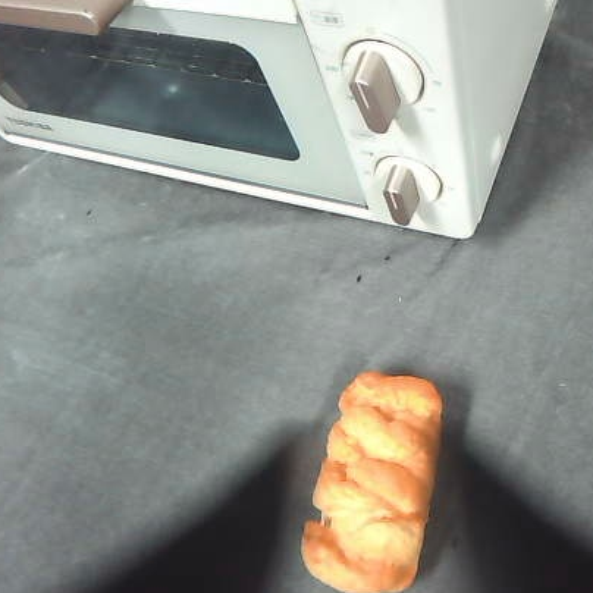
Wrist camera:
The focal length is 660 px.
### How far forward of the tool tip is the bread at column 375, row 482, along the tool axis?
6.2 inches

